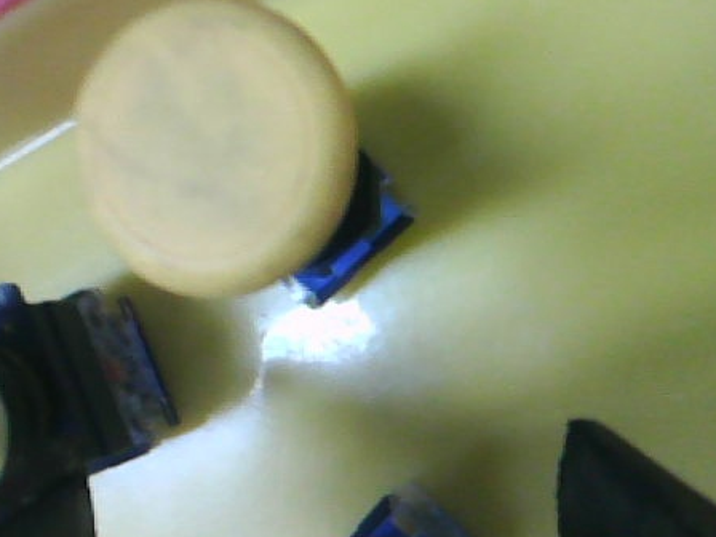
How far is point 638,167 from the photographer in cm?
16.7

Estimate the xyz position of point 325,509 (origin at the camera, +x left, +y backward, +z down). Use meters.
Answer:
(0.007, -0.176, 0.054)

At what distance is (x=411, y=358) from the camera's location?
0.17 metres

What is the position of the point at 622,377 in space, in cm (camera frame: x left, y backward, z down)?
(-5.5, -16.7, 2.3)

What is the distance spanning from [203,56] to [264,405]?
9.6cm

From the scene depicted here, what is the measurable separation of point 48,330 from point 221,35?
0.08 meters

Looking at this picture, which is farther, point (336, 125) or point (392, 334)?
point (392, 334)

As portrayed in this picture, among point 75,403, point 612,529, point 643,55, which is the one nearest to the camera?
point 612,529

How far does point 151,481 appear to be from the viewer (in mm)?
182

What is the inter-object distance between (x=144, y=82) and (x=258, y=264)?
28 mm

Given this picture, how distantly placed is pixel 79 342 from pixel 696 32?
0.14m

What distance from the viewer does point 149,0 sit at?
16.8 centimetres

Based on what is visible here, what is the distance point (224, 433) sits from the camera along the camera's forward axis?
0.18 metres

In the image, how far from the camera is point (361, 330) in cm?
17.5

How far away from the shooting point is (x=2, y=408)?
0.407 feet

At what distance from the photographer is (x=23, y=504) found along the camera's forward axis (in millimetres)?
90

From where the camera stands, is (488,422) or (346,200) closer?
(346,200)

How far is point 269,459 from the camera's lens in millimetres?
178

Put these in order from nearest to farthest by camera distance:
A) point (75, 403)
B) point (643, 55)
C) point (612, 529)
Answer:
point (612, 529)
point (75, 403)
point (643, 55)

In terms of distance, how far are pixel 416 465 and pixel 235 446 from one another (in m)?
0.04

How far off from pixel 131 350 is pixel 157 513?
0.04 metres

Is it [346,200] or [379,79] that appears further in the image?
[379,79]

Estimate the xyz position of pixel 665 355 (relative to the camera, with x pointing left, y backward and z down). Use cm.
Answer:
(-6.3, -16.5, 1.8)
